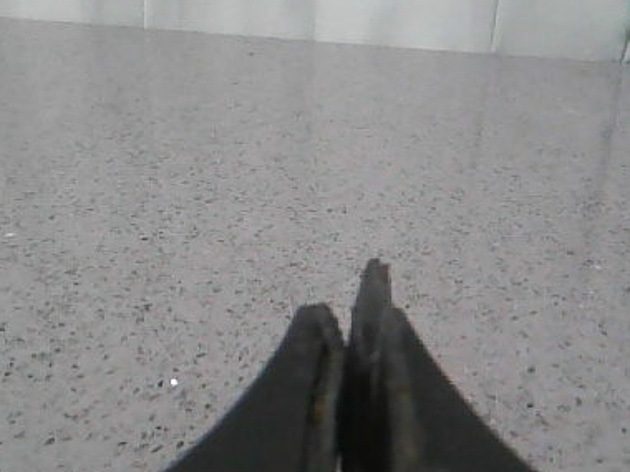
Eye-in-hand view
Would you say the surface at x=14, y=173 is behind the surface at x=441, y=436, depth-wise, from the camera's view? yes
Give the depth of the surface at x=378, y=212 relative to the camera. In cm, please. 39.7
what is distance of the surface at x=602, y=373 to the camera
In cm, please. 28.1
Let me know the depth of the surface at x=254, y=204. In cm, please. 39.9
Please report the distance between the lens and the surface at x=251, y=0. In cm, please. 72.7
